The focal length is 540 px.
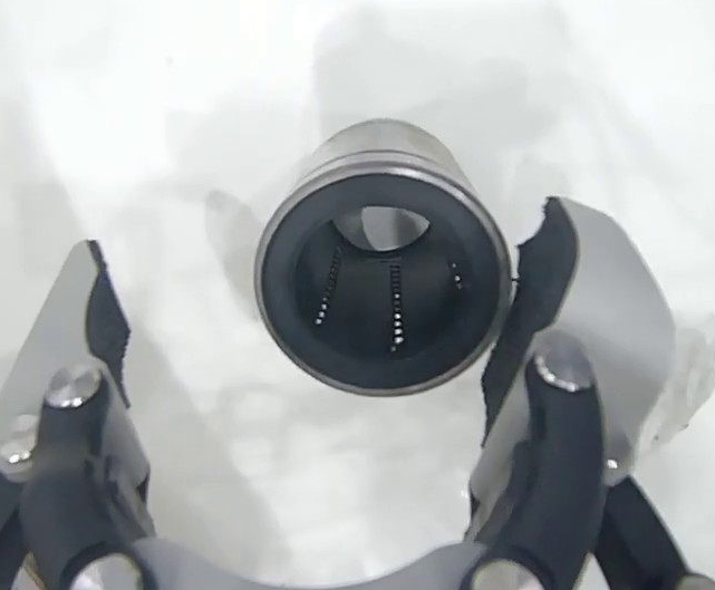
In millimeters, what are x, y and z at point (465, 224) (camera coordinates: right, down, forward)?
(19, -12, 96)

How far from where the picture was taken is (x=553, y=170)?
16.2 centimetres

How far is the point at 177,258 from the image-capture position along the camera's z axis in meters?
0.184

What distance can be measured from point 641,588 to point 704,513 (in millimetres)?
168

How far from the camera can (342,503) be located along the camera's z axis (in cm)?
22.5

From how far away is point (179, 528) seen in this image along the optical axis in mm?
239

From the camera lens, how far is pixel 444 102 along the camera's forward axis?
6.12 inches

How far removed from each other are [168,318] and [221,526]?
101 mm

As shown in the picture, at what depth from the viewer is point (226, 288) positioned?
0.188 meters

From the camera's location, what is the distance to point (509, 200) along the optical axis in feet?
0.549

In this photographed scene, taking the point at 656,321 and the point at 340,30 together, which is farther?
the point at 340,30

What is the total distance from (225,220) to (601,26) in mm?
130

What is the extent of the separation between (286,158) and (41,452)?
4.48 inches

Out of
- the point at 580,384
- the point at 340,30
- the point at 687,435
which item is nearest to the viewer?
the point at 580,384

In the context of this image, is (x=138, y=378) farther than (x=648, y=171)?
Yes

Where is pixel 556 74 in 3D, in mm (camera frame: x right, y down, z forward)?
(57, -64, 150)

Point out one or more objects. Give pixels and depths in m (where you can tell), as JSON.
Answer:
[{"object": "short cylindrical bearing sleeve", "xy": [383, 271]}, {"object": "pale crumpled scrap", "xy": [688, 369], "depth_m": 0.182}]

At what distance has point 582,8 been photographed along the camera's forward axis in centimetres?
14.2
